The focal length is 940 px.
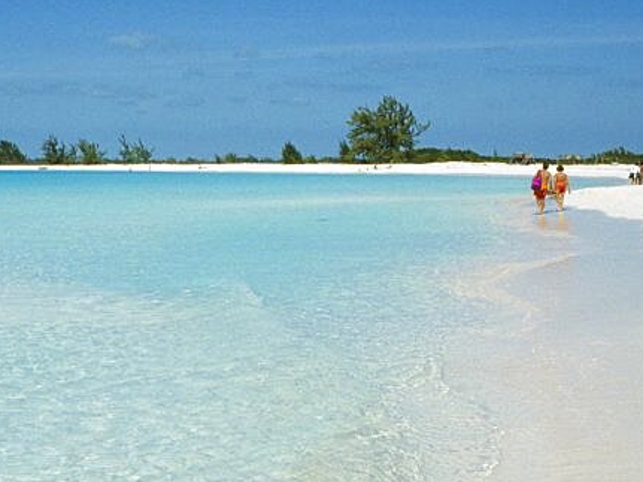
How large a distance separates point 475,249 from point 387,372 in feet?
32.8

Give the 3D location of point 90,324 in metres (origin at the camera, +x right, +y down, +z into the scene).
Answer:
(-2.38, 0.86, 9.48)

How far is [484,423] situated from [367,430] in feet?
2.51

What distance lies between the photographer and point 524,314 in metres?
10.4

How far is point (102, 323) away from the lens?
31.4 ft

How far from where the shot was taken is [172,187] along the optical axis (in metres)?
55.7

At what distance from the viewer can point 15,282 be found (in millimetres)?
12576

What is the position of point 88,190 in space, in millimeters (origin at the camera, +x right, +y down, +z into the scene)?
(-12849, -2818, 50985)

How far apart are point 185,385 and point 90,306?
155 inches

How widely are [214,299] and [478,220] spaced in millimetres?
15231

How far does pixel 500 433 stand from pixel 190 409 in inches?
79.2

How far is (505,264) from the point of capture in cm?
1504

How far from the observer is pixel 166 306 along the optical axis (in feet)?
35.1

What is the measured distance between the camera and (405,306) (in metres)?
11.0

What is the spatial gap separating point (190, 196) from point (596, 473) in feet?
126

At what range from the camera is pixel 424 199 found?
38125 millimetres

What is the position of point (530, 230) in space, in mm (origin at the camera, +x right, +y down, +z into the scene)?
(4478, -219, 21853)

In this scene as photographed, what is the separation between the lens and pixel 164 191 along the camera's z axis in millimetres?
48544
